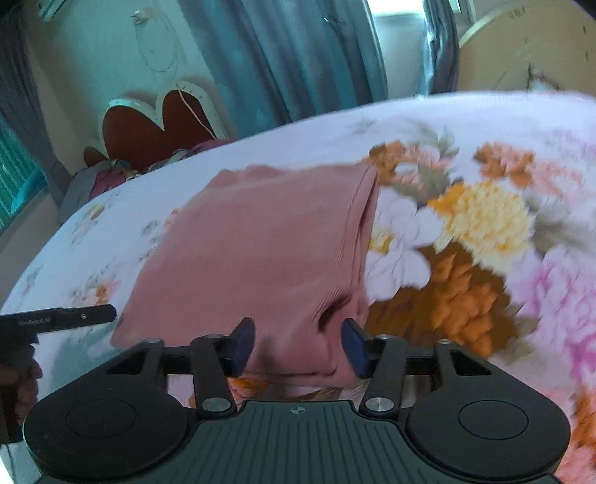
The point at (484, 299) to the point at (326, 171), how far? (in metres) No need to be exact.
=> 0.22 metres
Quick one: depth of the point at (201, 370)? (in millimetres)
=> 72 millimetres
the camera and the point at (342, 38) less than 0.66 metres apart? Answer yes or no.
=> No
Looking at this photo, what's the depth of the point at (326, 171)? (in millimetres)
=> 311 millimetres
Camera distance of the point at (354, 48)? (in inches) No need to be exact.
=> 36 inches
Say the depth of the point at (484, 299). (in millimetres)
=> 166 millimetres
